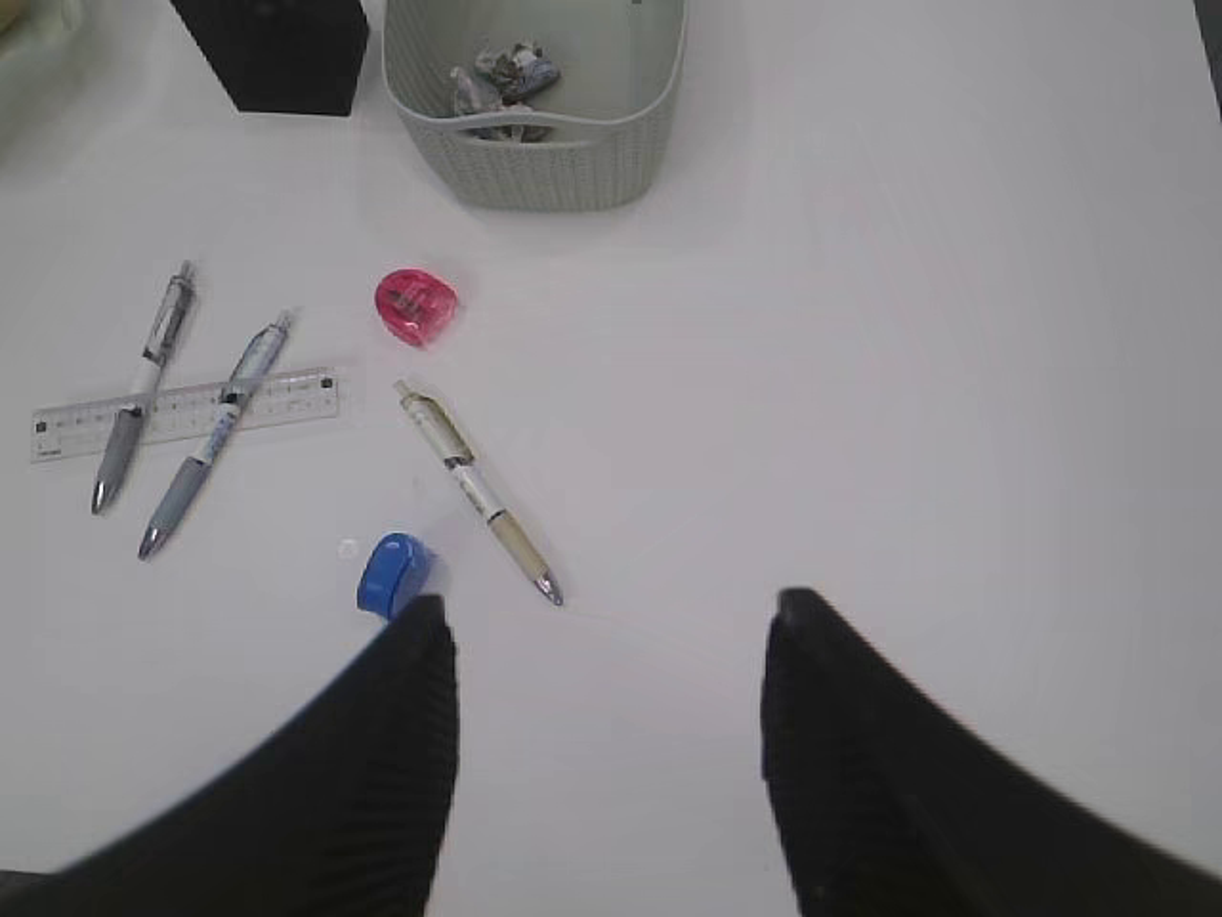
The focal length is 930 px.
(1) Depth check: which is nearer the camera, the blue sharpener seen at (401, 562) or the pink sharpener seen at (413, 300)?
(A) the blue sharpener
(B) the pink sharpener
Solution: (A) the blue sharpener
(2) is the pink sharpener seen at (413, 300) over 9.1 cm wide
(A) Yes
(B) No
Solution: (B) No
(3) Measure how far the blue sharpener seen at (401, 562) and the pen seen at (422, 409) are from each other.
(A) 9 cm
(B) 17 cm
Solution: (A) 9 cm
